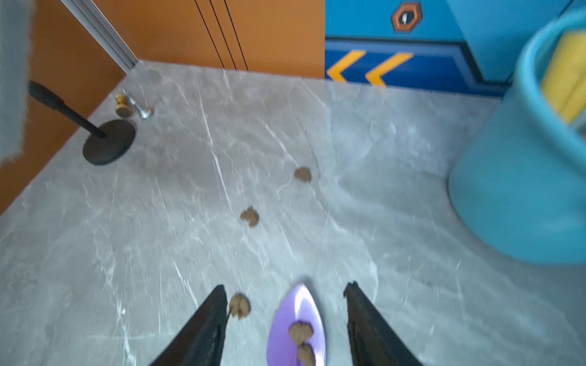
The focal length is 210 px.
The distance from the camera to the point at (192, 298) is 30.1 cm.
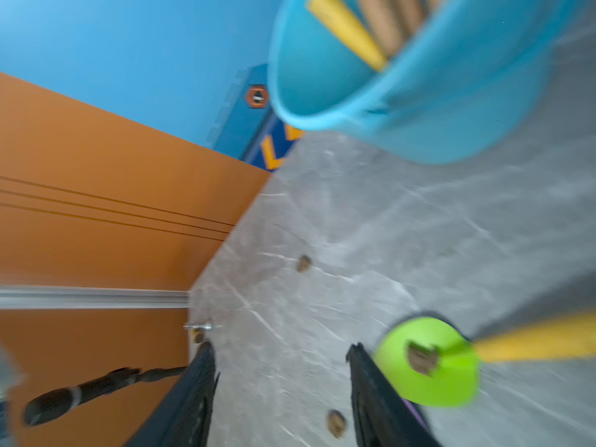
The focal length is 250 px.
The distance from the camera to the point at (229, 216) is 66.7 cm.
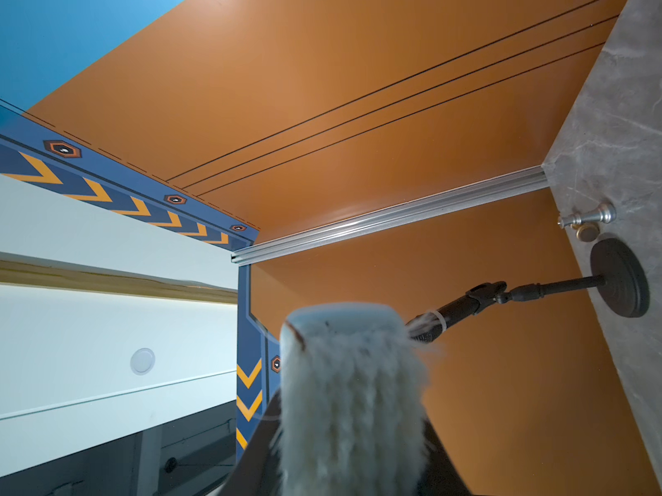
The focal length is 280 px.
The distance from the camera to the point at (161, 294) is 175.1 cm.
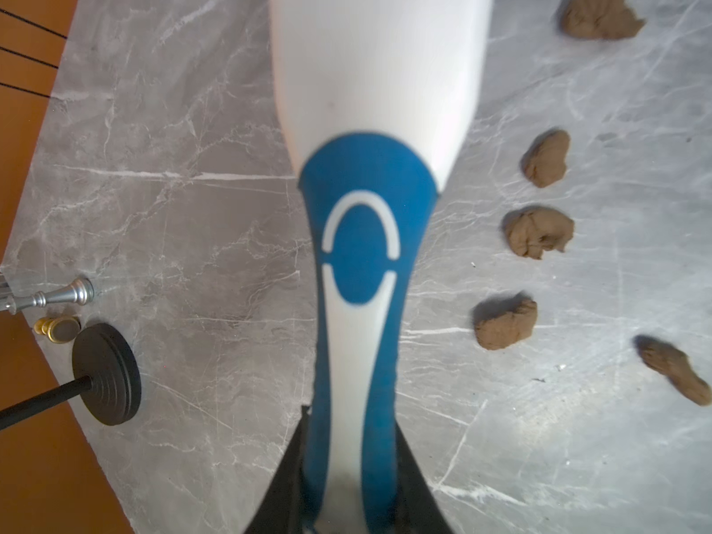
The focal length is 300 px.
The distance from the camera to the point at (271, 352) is 25.2 cm.
